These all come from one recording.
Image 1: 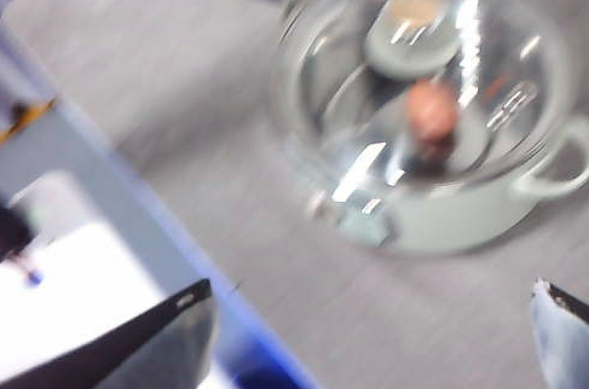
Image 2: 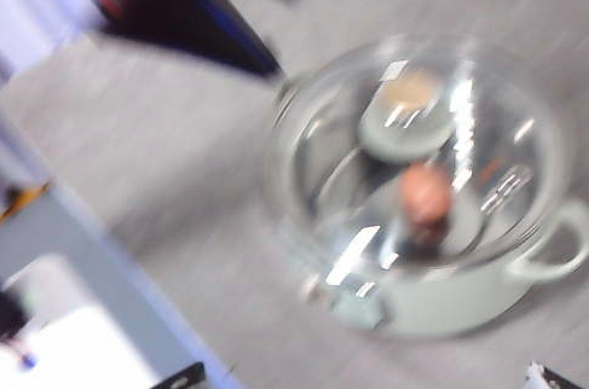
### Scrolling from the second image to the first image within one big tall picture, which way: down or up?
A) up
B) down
B) down

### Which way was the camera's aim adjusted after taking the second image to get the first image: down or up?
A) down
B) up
A) down

